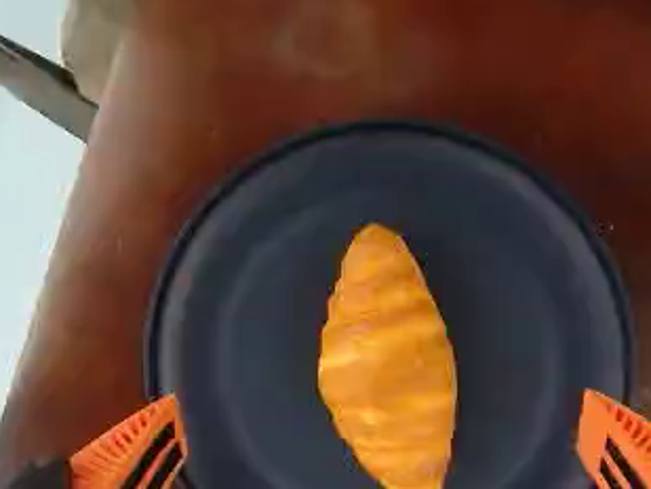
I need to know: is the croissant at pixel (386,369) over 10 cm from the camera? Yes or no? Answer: yes
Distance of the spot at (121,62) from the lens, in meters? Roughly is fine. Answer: 0.30 m
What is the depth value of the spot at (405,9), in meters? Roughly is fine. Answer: 0.28 m
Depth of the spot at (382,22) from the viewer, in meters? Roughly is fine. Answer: 0.28 m
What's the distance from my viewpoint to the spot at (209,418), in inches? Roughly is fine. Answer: 11 in
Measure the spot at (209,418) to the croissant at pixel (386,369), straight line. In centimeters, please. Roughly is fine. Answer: 11 cm
